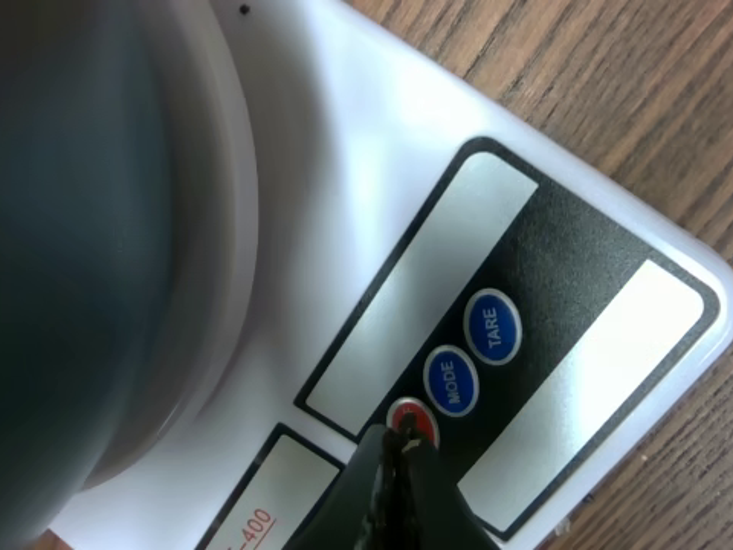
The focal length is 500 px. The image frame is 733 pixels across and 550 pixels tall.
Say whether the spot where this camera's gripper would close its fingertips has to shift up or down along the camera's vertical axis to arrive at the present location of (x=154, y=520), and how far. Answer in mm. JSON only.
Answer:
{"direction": "down", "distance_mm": 27}

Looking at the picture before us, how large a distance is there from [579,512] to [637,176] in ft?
0.259

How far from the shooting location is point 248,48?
9.7 cm

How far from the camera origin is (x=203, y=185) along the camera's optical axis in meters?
0.087

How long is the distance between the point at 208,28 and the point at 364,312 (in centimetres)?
5.8

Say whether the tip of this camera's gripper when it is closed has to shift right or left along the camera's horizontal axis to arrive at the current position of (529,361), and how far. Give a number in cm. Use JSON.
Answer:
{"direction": "right", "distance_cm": 2.6}

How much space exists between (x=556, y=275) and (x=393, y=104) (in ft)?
0.143

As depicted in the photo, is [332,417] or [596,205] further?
[332,417]

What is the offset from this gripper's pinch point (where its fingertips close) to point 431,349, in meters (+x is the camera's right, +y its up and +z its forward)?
(0.007, 0.019, 0.004)

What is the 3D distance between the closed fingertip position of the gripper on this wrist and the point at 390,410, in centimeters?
1.1

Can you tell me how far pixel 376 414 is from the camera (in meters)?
0.105

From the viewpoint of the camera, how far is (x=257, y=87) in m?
0.098

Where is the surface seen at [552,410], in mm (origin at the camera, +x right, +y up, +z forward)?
(37, -27, 96)

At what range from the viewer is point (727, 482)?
0.102m

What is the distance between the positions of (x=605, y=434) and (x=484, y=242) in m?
0.046

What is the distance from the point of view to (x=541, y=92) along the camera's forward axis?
0.102 meters

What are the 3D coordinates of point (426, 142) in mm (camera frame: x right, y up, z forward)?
(11, 24, 90)

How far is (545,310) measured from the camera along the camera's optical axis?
0.092 meters

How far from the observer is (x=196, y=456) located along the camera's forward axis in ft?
0.388

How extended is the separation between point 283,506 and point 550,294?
0.254 feet

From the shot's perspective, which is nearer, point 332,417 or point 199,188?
point 199,188

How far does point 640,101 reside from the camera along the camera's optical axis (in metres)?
0.096

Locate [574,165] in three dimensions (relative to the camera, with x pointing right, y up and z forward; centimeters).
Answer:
(3.7, 1.9, 8.5)

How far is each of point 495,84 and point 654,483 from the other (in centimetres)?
9.6
